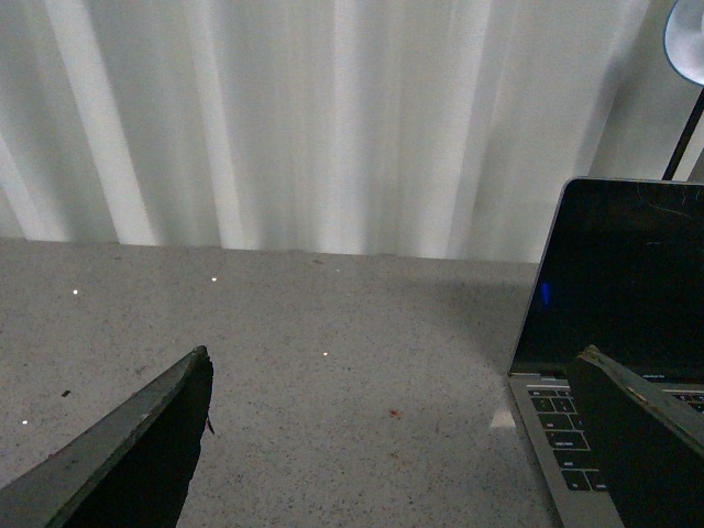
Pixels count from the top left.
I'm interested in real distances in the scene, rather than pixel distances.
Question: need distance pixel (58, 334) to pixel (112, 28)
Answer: 34.5 centimeters

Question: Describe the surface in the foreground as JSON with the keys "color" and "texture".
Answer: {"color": "grey", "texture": "speckled"}

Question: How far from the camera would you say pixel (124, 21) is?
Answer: 48.5 centimeters

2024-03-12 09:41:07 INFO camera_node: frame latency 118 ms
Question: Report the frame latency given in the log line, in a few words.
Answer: 118 ms

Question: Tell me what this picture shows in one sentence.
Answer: An open laptop with a dark screen sits at the right of a mostly empty speckled grey surface, with a pale curtain behind it and two dark gripper fingers in the foreground.

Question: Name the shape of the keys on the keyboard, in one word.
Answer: Rectangular

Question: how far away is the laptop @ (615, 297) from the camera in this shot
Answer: 37.8 centimeters

